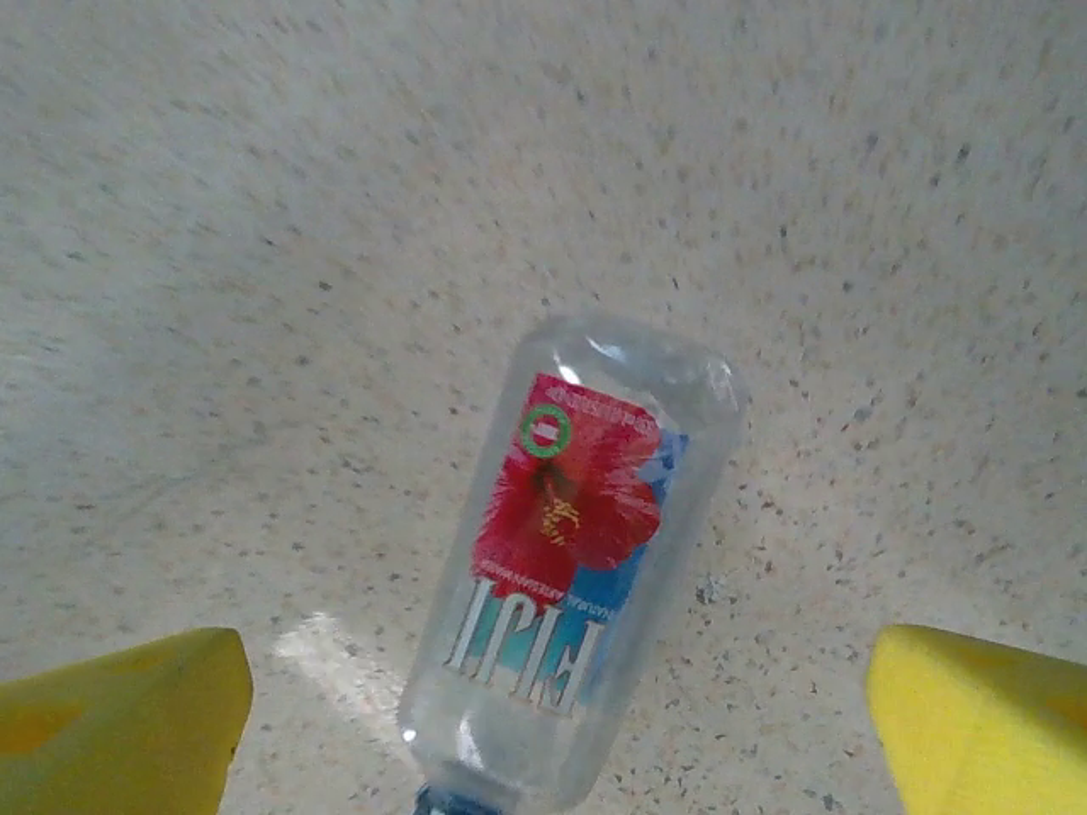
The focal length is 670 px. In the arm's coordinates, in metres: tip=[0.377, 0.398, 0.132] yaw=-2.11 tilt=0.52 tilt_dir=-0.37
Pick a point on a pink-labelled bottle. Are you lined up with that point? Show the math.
Pink-labelled bottle: pixel (617, 425)
Going straight down, the gripper lands at: (579, 578)
Offset right in the picture ~ 0.009 m
Offset up in the picture ~ 0.036 m
Picture right, in the arm's axes = (cos(yaw), sin(yaw)) = (cos(-2.11), sin(-2.11)) = (-0.513, -0.858)
Picture up, in the arm's axes = (-sin(yaw), cos(yaw)) = (0.858, -0.513)
Move = offset right * picture right + offset up * picture up = 0.009 * (-0.513, -0.858) + 0.036 * (0.858, -0.513) = (0.026, -0.026) m
Goal = tip + move = (0.377, 0.398) + (0.026, -0.026) = (0.403, 0.372) m
Distance to move = sqrt(0.026**2 + (-0.026)**2) = 0.037 m
Lined up (within 0.02 m)? 0.037 >= 0.02, so no
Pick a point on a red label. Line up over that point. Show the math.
Red label: pixel (571, 505)
Going straight down, the gripper lands at: (579, 578)
Offset right in the picture ~ -0.002 m
Offset up in the picture ~ 0.017 m
Picture right, in the arm's axes = (cos(yaw), sin(yaw)) = (cos(-2.11), sin(-2.11)) = (-0.513, -0.858)
Picture up, in the arm's axes = (-sin(yaw), cos(yaw)) = (0.858, -0.513)
Move = offset right * picture right + offset up * picture up = -0.002 * (-0.513, -0.858) + 0.017 * (0.858, -0.513) = (0.016, -0.007) m
Goal = tip + move = (0.377, 0.398) + (0.016, -0.007) = (0.393, 0.391) m
Distance to move = sqrt(0.016**2 + (-0.007)**2) = 0.017 m
Lined up already (within 0.02 m)? 0.017 < 0.02, so yes
